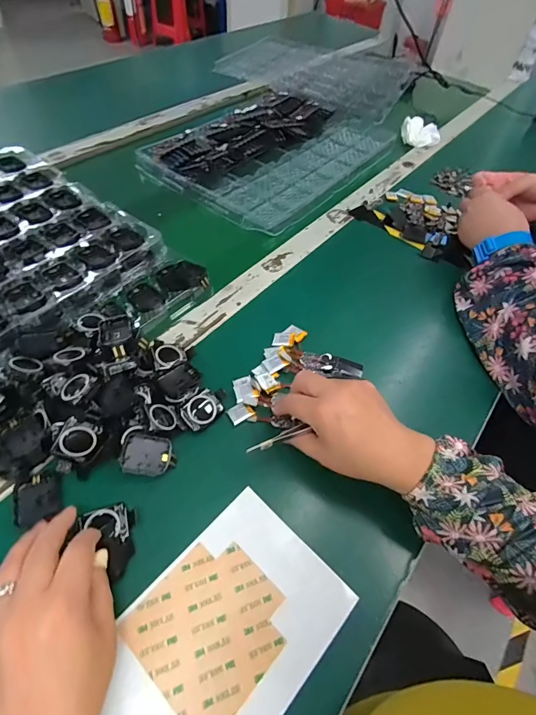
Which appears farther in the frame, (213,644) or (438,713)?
(213,644)

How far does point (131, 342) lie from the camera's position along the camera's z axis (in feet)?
1.301

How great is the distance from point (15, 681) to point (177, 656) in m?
0.105

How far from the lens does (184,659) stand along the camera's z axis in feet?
0.899

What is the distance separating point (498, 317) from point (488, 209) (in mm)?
161

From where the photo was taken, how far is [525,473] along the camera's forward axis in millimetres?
699

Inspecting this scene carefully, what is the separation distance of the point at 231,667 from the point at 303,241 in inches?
19.78

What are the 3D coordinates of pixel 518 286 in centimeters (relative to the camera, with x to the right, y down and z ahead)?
(29.8, -8.4, 45.4)

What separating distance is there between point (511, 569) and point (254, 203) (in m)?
0.574

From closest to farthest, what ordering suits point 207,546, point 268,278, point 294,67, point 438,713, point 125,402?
point 438,713 < point 207,546 < point 125,402 < point 268,278 < point 294,67

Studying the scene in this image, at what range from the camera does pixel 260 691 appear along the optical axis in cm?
26.6

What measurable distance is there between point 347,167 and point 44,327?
604 mm

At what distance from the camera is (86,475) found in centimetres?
34.2

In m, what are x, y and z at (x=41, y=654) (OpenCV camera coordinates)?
(-0.126, 0.166, 0.213)

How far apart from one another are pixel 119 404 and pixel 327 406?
199 mm

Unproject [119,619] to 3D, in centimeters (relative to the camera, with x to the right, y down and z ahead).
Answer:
(-10.9, 19.2, 28.0)

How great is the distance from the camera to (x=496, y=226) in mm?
512

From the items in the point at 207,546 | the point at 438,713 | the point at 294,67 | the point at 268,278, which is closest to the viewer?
the point at 438,713

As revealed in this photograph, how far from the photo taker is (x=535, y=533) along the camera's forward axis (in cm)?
28.9

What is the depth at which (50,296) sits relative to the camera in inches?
16.86

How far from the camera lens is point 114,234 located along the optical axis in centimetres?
49.6

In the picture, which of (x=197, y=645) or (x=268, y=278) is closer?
(x=197, y=645)

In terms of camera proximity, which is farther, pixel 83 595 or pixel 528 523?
pixel 528 523
